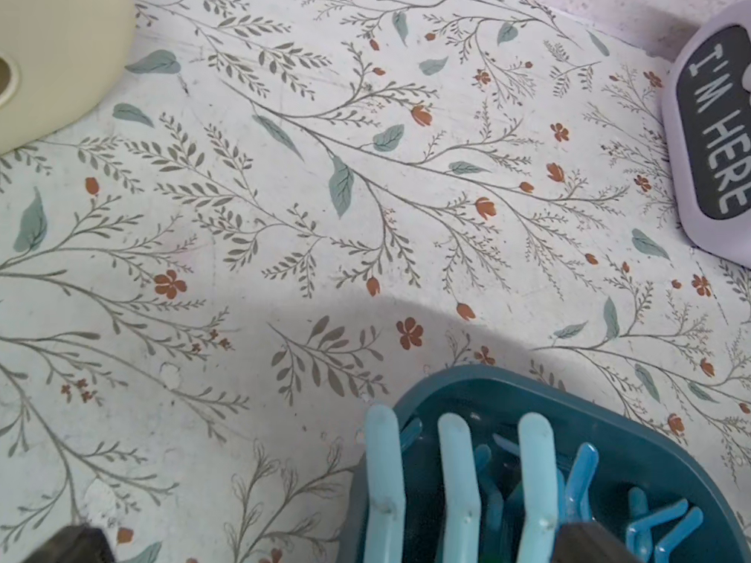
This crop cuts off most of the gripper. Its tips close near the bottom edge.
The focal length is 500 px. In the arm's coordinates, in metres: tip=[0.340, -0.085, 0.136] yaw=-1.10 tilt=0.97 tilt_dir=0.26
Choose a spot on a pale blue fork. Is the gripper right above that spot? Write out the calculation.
Pale blue fork: at (453, 522)
Where the gripper would land: (254, 547)
Offset right in the picture ≈ 0.051 m
Offset up in the picture ≈ 0.006 m
Picture right, in the arm's axes = (cos(yaw), sin(yaw)) = (cos(-1.10), sin(-1.10)) = (0.454, -0.891)
Picture up, in the arm's axes = (-sin(yaw), cos(yaw)) = (0.891, 0.454)
Move = offset right × picture right + offset up × picture up = 0.051 × (0.454, -0.891) + 0.006 × (0.891, 0.454) = (0.029, -0.043) m
Goal = tip + move = (0.340, -0.085) + (0.029, -0.043) = (0.369, -0.128) m
Distance to move = √(0.029² + (-0.043)²) = 0.052 m
Lined up (within 0.02 m)? 0.052 ≥ 0.02, so no
